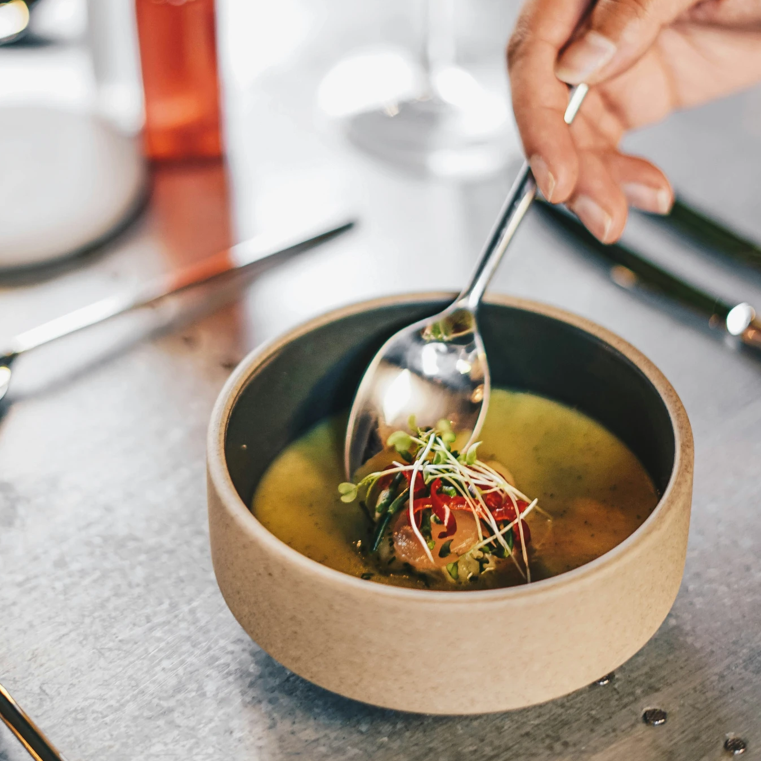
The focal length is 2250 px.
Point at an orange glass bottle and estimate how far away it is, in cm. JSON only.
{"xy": [178, 17], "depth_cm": 85.5}
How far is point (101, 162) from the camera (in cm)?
88.0
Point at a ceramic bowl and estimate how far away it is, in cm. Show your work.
Pixel: (445, 623)
Opposite edges: (211, 516), (688, 528)
Size in pixels = √((688 − 211)² + (528 − 516)²) = 477 px
Actual size ≈ 13.2 cm
Distance = focal length × actual size ÷ size in pixels = 2250 × 13.2 ÷ 477 = 62.3 cm
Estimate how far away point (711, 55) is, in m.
0.876
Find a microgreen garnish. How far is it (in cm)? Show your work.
Pixel: (441, 499)
Opposite edges: (370, 472), (526, 547)
Size in pixels = √((526 − 370)² + (547 − 472)²) = 173 px
Actual size ≈ 5.1 cm
Distance = focal length × actual size ÷ size in pixels = 2250 × 5.1 ÷ 173 = 66.3 cm
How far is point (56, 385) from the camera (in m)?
0.788
